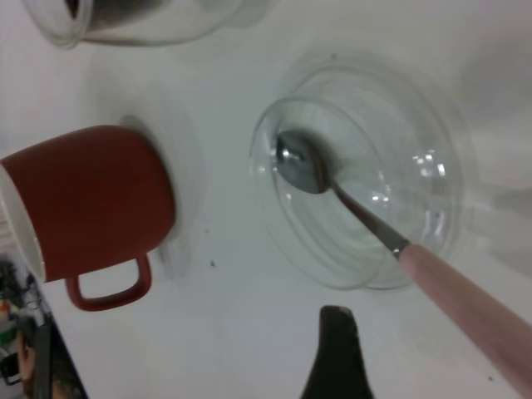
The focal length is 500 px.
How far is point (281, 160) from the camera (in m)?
0.225
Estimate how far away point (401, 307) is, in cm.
20.2
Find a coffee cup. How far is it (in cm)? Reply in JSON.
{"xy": [134, 20], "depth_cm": 18.3}
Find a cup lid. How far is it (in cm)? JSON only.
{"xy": [416, 166], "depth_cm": 17.3}
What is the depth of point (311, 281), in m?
0.243
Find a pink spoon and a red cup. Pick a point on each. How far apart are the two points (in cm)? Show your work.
Pink spoon: at (366, 216), depth ≈ 19.1 cm
Red cup: at (92, 200), depth ≈ 29.7 cm
Offset in the image plane ≈ 13.8 cm
Depth offset = 29.7 - 19.1 = 10.6 cm
Total distance = sqrt(offset in the image plane^2 + depth offset^2) = sqrt(13.8^2 + 10.6^2) = 17.4 cm
